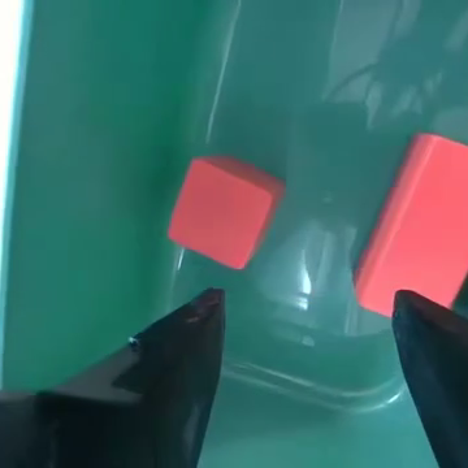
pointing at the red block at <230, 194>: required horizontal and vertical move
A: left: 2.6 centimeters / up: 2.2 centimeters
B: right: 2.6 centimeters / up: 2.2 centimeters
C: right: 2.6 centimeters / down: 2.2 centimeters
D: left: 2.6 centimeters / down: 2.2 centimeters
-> A
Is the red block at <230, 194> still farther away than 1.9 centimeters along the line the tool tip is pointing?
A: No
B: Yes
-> B
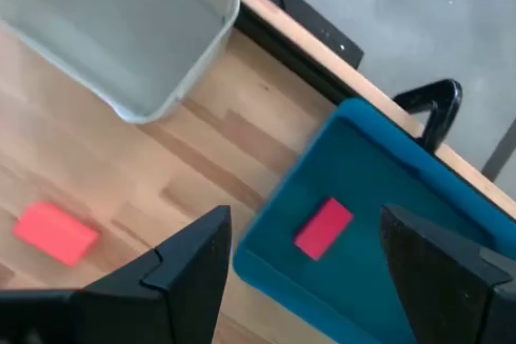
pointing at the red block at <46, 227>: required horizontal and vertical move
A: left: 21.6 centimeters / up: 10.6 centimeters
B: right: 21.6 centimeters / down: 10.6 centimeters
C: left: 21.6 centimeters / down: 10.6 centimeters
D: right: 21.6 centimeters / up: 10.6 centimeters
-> C
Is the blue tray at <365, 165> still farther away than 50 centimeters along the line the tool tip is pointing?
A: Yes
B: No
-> B
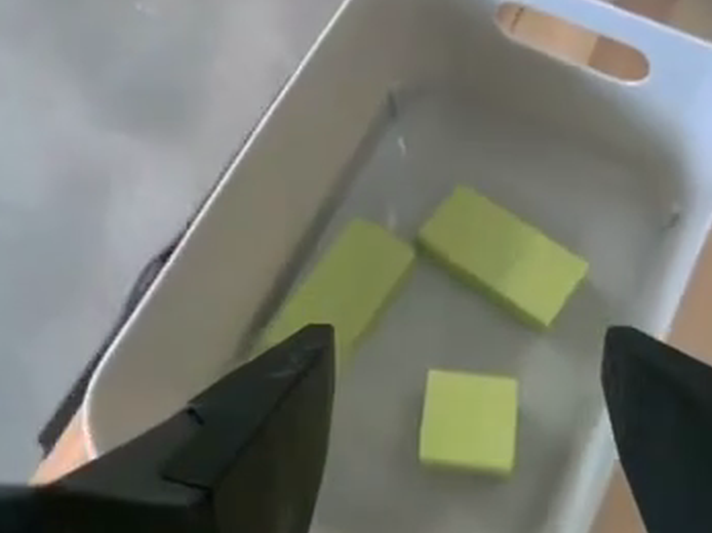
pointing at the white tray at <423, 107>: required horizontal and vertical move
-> left: 1.0 centimeters / up: 1.3 centimeters
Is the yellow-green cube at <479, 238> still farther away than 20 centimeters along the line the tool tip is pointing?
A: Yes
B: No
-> B
